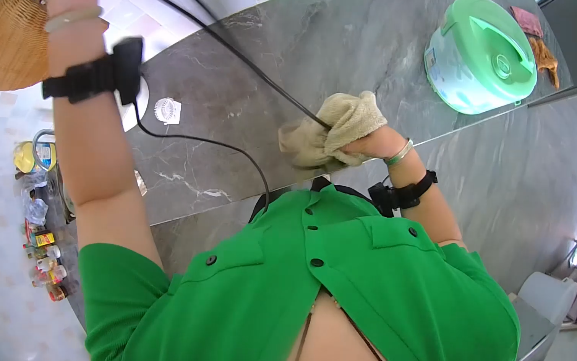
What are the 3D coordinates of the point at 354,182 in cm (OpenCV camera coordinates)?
(39.7, 1.4, 137.6)

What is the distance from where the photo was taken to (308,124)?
0.352 meters

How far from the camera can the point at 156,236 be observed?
1.663 m

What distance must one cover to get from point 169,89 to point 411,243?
2.670 feet

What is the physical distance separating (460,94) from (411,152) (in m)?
0.331

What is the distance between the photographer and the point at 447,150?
1414 mm

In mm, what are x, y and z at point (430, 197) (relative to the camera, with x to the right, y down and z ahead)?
(225, 31, 325)

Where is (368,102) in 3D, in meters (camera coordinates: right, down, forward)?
(0.115, -0.110, 0.311)

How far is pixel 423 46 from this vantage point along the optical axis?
56.5cm

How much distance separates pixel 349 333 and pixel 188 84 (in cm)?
78.3

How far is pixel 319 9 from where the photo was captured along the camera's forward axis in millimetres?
601

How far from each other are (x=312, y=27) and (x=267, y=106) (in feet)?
0.953

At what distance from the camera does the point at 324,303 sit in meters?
0.180

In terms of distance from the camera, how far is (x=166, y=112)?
0.623 m

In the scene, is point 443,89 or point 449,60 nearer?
point 449,60

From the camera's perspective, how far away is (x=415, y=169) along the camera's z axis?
1.103ft

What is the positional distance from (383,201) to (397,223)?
6.11 inches

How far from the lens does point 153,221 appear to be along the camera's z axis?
74.5cm

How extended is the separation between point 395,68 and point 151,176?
34.24 inches
